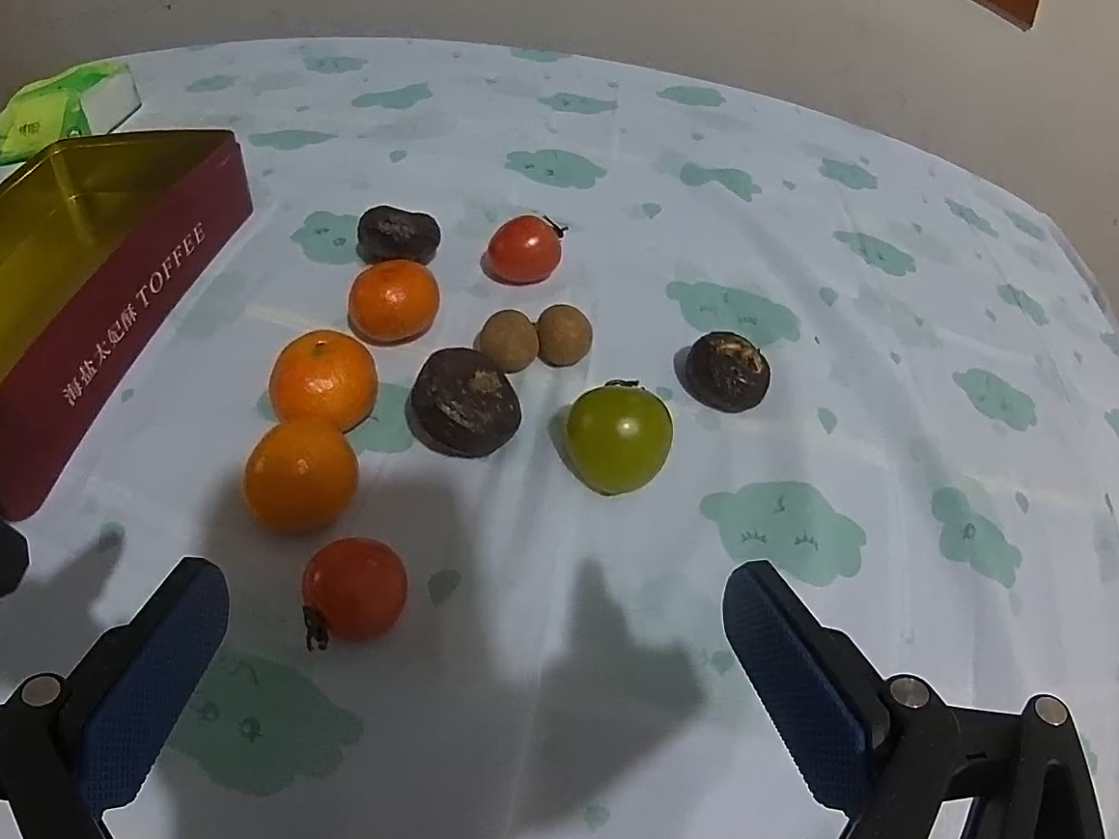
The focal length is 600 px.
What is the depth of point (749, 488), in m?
0.210
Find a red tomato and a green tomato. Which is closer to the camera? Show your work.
Red tomato: at (356, 579), depth ≈ 16.1 cm
Green tomato: at (619, 427), depth ≈ 19.2 cm
Compare the depths: 16.1 < 19.2
Answer: red tomato
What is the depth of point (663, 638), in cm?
17.2
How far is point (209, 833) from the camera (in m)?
0.125
